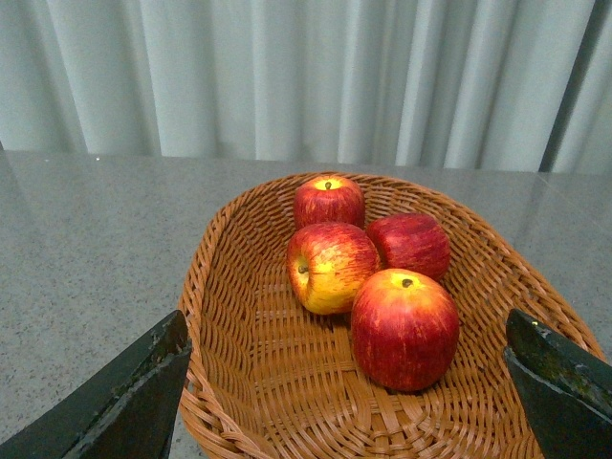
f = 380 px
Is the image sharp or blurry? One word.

Sharp

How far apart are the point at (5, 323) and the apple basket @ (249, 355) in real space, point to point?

about 209 mm

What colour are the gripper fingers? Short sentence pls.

The gripper fingers are black or very dark grey.

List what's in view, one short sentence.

A wicker basket with apples in it, a grey speckled surface, a pale panelled backdrop and two dark gripper fingers.

